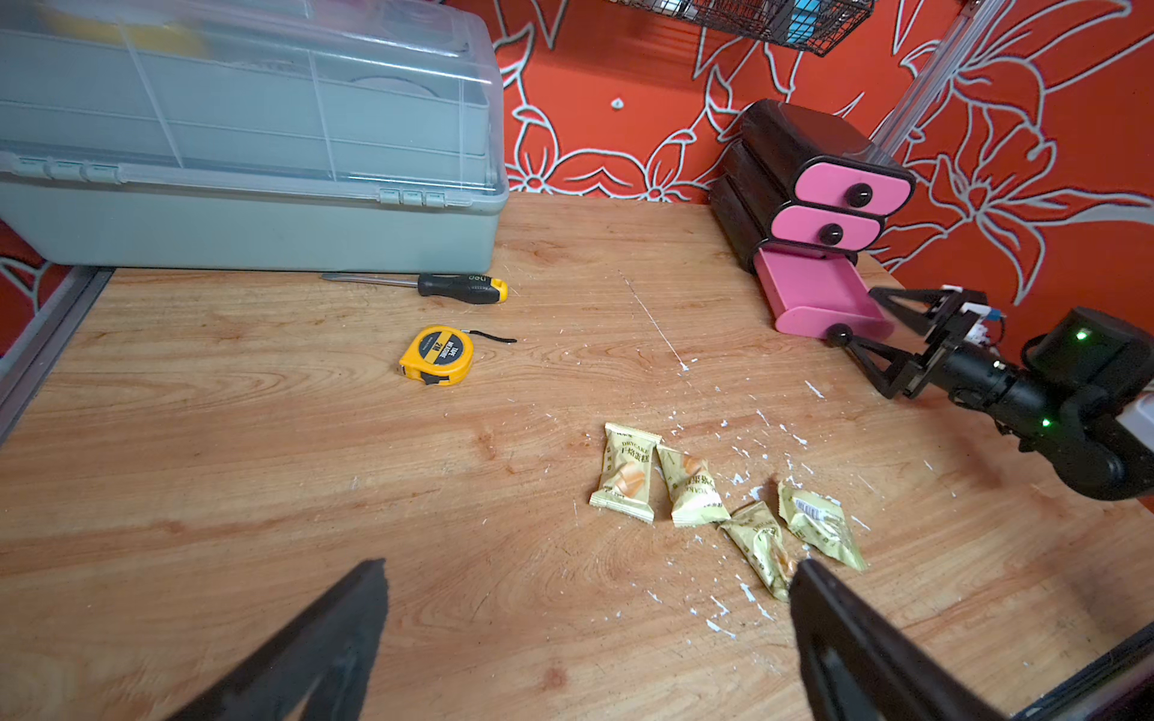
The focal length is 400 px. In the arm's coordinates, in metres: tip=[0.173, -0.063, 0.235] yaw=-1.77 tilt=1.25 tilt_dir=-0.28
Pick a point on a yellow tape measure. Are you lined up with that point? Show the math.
Yellow tape measure: at (439, 356)
Going straight down, the gripper lands at: (500, 695)
Offset right in the image ≈ -0.090 m
Offset up in the image ≈ 0.232 m
Image right, in the arm's axes = (cos(yaw), sin(yaw)) = (cos(-1.77), sin(-1.77)) = (-0.198, -0.980)
Image up, in the arm's axes = (-sin(yaw), cos(yaw)) = (0.980, -0.198)
Move = offset right × image right + offset up × image up = -0.090 × (-0.198, -0.980) + 0.232 × (0.980, -0.198) = (0.245, 0.042) m
Goal = tip + move = (0.173, -0.063) + (0.245, 0.042) = (0.418, -0.021) m
Distance to move = √(0.245² + 0.042²) = 0.249 m
Lined up (within 0.02 m)? 0.249 ≥ 0.02, so no
